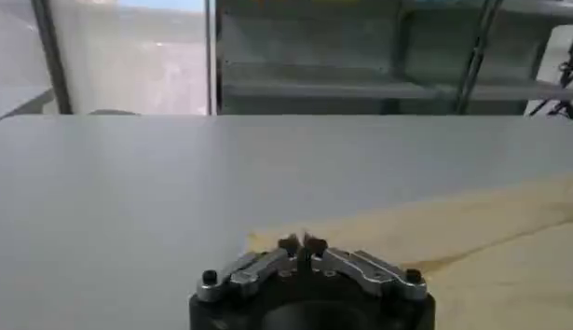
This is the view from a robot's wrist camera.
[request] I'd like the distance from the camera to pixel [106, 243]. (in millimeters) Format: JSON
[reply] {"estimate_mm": 242}
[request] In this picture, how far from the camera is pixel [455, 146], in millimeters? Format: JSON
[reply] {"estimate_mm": 515}
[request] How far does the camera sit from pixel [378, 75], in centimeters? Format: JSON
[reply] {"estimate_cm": 146.5}
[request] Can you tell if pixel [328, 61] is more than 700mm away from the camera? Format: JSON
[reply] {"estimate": true}
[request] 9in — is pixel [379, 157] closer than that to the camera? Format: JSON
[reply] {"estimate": false}
